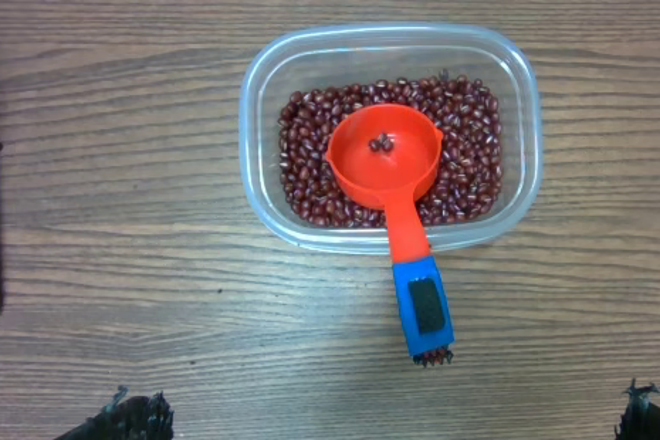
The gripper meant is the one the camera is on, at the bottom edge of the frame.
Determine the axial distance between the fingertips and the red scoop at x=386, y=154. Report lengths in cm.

Roughly 20.0 centimeters

